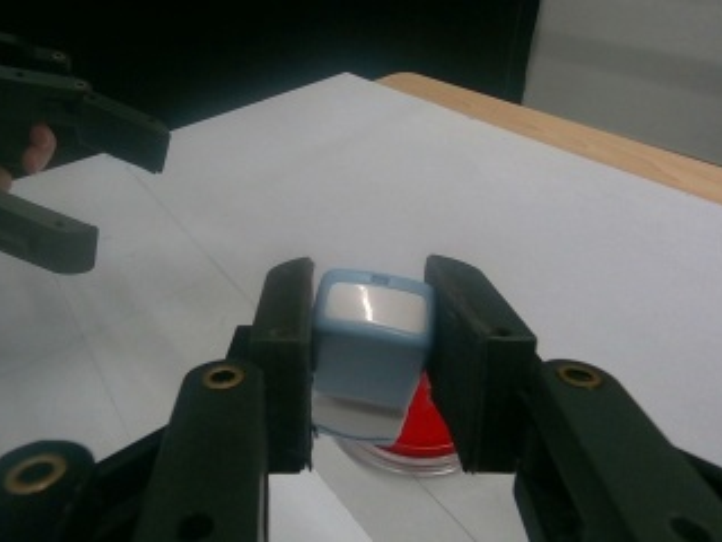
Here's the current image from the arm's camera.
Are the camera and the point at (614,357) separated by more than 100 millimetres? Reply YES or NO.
YES.
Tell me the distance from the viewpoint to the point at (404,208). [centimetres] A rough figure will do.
37 centimetres.
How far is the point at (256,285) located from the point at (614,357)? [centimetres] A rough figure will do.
20 centimetres.
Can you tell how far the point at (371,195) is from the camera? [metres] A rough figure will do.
0.38 metres.
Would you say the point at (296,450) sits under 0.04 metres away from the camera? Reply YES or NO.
NO.
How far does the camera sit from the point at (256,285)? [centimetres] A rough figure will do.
31 centimetres.
